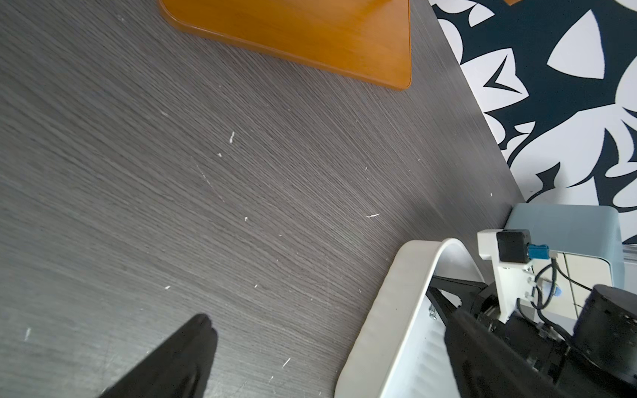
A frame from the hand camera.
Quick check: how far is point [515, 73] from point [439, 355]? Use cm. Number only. 46.0
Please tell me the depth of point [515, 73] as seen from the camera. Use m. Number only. 0.431
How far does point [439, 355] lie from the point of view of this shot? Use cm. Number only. 36.3
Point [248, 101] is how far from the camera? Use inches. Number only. 8.7
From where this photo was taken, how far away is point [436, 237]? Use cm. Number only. 39.7
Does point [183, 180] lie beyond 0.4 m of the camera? no
